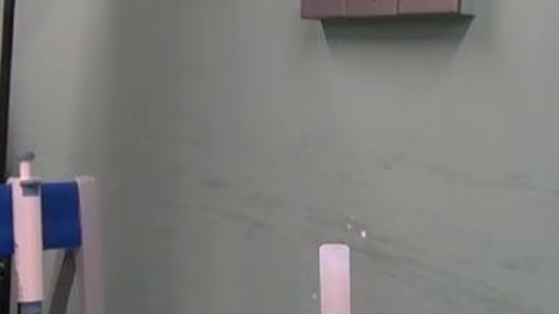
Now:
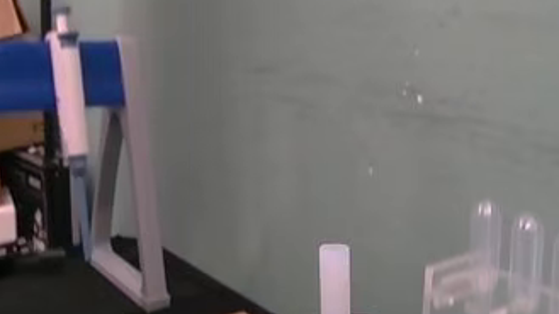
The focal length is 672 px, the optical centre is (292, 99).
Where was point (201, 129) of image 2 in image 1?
[150, 234]
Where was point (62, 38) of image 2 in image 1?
[24, 186]
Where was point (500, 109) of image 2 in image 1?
[438, 255]
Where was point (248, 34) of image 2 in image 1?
[202, 148]
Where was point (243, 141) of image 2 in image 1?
[191, 252]
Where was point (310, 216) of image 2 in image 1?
out of view
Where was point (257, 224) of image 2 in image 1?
out of view
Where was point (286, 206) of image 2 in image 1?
out of view
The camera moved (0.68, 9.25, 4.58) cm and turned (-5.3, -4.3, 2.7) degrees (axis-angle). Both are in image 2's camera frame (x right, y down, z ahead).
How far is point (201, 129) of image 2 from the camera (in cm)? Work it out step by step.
Match in image 1: (150, 234)
Lens distortion: small
Without the rotation = (150, 234) rotated by (5.3, 4.3, -2.7) degrees = (208, 174)
Disparity in y = 174 - 129 = 45 px
Pixels from centre = 174 - 99 = 75 px
Depth = (focal length · move down - pixels from centre · move ahead) / disparity = (672 · 9.25 - 75 · 4.58) / 45 = (6216 - 343.5) / 45 = 5872.5 / 45 = 130.5 cm
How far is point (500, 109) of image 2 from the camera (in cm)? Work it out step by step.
Match in image 1: (438, 255)
Lens distortion: small
Without the rotation = (438, 255) rotated by (5.3, 4.3, -2.7) degrees = (495, 185)
Disparity in y = 185 - 109 = 76 px
Pixels from centre = 185 - 99 = 86 px
Depth = (focal length · move down - pixels from centre · move ahead) / disparity = (672 · 9.25 - 86 · 4.58) / 76 = (6216 - 393.88) / 76 = 5822.12 / 76 = 76.6 cm
